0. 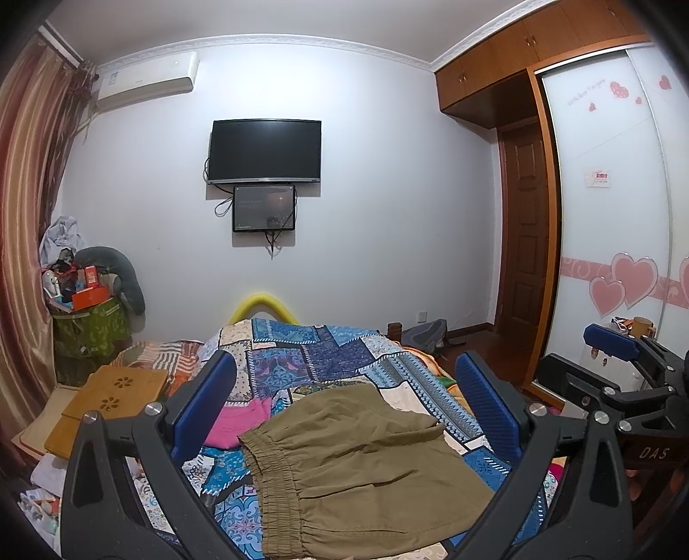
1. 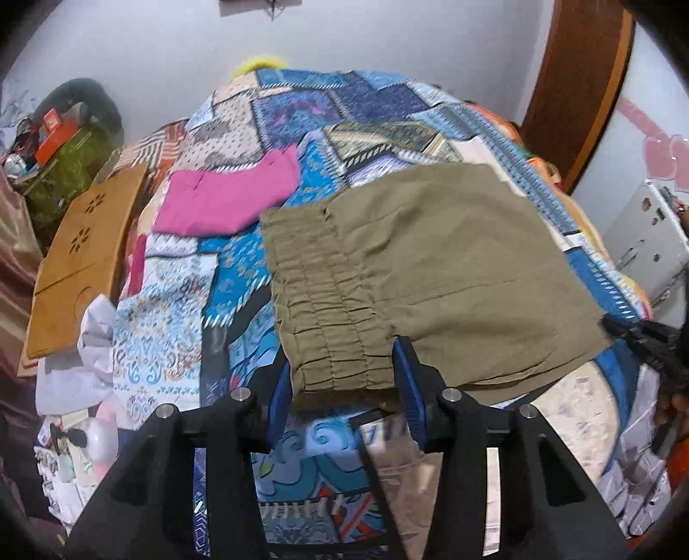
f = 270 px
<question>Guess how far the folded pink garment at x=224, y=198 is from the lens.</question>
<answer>1.2 feet.</answer>
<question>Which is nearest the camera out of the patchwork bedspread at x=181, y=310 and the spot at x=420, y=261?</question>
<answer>The spot at x=420, y=261.</answer>
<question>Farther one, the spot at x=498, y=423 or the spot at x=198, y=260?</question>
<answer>The spot at x=198, y=260.</answer>
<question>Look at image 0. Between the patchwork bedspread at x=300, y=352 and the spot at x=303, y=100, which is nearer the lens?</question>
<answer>The patchwork bedspread at x=300, y=352.</answer>
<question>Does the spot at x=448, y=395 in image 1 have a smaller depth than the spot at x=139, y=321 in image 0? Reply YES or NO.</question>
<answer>YES.</answer>
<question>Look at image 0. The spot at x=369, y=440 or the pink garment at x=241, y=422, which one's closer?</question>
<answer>The spot at x=369, y=440.</answer>
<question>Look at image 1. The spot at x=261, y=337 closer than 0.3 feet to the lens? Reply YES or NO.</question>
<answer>NO.</answer>
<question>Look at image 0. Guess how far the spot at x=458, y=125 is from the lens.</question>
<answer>6.4 feet.</answer>
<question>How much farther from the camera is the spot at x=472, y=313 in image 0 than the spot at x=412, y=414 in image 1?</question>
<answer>7.4 feet.</answer>
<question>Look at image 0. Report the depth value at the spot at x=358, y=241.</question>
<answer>6.0 feet.</answer>
